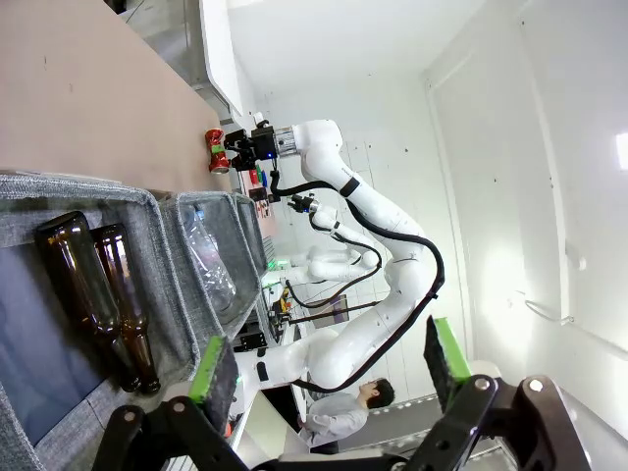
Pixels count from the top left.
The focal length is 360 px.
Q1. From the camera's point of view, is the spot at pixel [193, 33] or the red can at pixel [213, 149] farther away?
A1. The spot at pixel [193, 33].

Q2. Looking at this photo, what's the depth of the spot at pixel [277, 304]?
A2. 8.0ft.

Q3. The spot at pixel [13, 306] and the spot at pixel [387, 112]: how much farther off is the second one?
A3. 11.2ft.

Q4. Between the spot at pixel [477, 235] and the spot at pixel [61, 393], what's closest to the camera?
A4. The spot at pixel [61, 393].

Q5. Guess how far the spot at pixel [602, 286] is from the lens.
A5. 5.3ft.

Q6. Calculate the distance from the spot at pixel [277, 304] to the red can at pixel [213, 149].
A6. 5.4ft.

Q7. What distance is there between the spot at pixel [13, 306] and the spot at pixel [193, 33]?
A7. 4.3ft.

